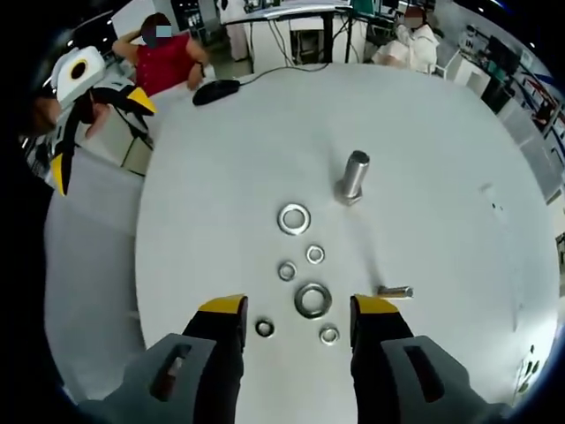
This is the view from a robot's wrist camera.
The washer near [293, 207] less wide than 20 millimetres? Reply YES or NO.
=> NO
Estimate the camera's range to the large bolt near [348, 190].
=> ~190 millimetres
